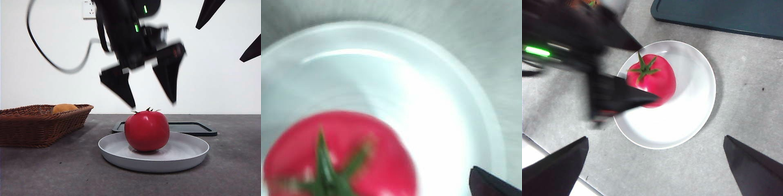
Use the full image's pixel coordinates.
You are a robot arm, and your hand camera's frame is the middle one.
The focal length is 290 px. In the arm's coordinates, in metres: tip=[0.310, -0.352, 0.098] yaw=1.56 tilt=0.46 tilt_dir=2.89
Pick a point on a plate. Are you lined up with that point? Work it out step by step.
Plate: at (441, 91)
Going straight down, the gripper lands at: (359, 171)
Error right in the image ≈ 0.061 m
Error up in the image ≈ 0.045 m
Image right, in the arm's axes = (cos(yaw), sin(yaw)) = (cos(1.56), sin(1.56)) = (0.011, 1.000)
Image up, in the arm's axes = (-sin(yaw), cos(yaw)) = (-1.000, 0.011)
Move = error right · image right + error up · image up = 0.061 · (0.011, 1.000) + 0.045 · (-1.000, 0.011) = (-0.044, 0.061) m
Target = tip + move = (0.310, -0.352) + (-0.044, 0.061) = (0.266, -0.291) m
Length of the move = √((-0.044)² + 0.061²) = 0.075 m
Lined up (within 0.02 m)? 0.075 ≥ 0.02, so no
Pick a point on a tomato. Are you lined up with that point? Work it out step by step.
Tomato: at (343, 182)
Going straight down, the gripper lands at: (359, 171)
Error right in the image ≈ -0.008 m
Error up in the image ≈ -0.004 m
Image right, in the arm's axes = (cos(yaw), sin(yaw)) = (cos(1.56), sin(1.56)) = (0.011, 1.000)
Image up, in the arm's axes = (-sin(yaw), cos(yaw)) = (-1.000, 0.011)
Move = error right · image right + error up · image up = -0.008 · (0.011, 1.000) + (-0.004) · (-1.000, 0.011) = (0.004, -0.008) m
Target = tip + move = (0.310, -0.352) + (0.004, -0.008) = (0.314, -0.360) m
Length of the move = √(0.004² + (-0.008)²) = 0.009 m
Lined up (within 0.02 m)? 0.009 < 0.02, so yes
